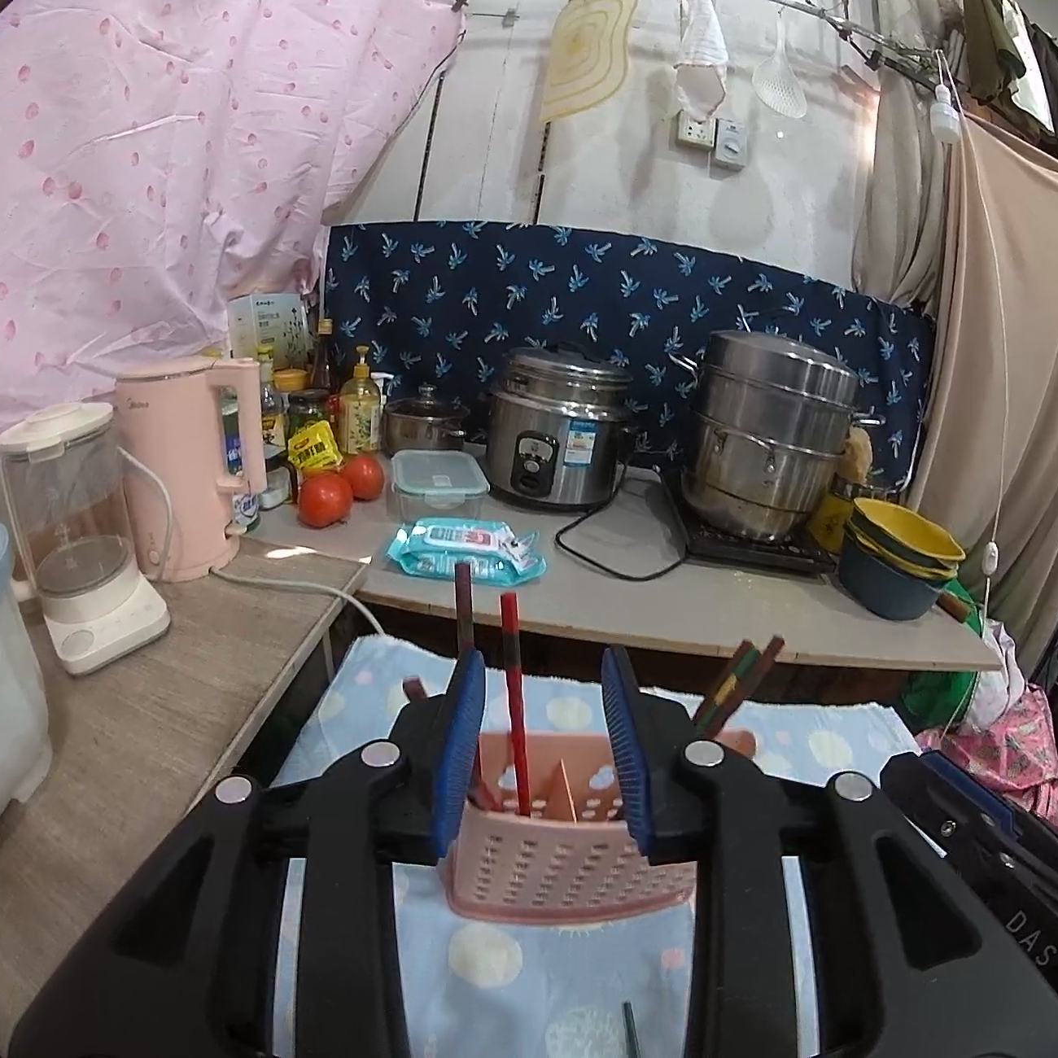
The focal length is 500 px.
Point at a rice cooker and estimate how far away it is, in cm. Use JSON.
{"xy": [561, 435], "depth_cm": 79.8}
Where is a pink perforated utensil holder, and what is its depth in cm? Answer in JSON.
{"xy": [510, 868], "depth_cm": 23.7}
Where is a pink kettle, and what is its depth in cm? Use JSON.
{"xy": [167, 405], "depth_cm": 40.0}
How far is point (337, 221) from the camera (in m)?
0.943
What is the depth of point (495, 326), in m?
1.018
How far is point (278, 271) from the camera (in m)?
0.838
